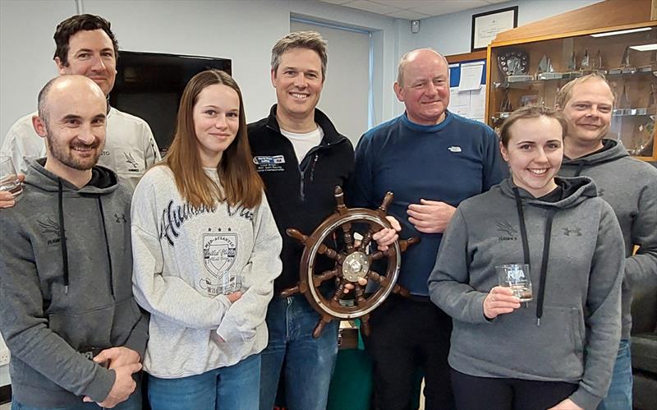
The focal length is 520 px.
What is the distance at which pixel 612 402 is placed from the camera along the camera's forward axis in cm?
155

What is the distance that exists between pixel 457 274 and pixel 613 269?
1.35ft

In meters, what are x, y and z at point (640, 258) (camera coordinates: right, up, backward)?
(0.94, -0.16, -1.56)

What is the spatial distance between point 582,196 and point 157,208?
1152 mm

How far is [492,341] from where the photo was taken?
4.67 ft

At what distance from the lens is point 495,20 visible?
4.39 m

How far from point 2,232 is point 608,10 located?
12.0 ft

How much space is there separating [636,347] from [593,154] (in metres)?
1.31

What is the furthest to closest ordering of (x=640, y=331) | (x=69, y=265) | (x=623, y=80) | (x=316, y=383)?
(x=623, y=80) > (x=640, y=331) > (x=316, y=383) > (x=69, y=265)

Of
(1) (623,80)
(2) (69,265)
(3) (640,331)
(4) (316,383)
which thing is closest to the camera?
(2) (69,265)

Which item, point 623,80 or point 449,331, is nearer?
point 449,331

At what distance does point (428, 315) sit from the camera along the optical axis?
1733 mm

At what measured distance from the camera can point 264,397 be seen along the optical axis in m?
1.63

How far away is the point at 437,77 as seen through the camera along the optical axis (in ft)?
5.91

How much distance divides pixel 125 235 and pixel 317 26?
3.72 meters

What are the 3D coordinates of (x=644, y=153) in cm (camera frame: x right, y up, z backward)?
(204, 33, -333)

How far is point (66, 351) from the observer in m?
1.19

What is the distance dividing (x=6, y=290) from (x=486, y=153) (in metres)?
1.49

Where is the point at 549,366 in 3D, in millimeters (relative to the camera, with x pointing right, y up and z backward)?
(590, -429, -1372)

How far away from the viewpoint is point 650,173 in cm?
158

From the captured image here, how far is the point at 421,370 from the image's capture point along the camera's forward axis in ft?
6.16

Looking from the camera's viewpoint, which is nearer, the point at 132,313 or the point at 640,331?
the point at 132,313
